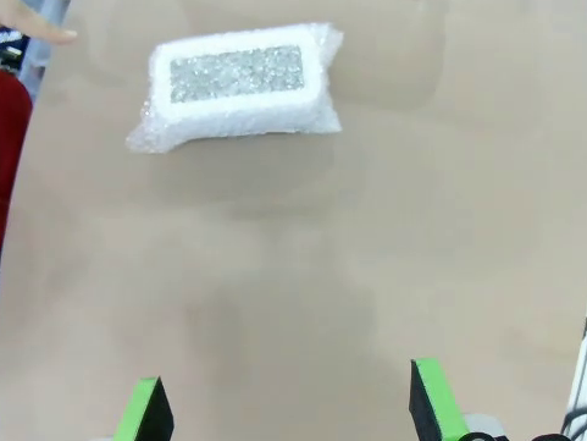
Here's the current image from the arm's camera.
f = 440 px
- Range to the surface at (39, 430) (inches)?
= 15
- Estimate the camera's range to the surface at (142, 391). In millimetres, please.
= 126
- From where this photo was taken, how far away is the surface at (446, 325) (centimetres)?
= 37
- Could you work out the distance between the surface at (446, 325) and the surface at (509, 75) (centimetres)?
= 25
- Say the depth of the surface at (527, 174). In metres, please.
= 0.38
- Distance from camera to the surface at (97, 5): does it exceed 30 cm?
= Yes.
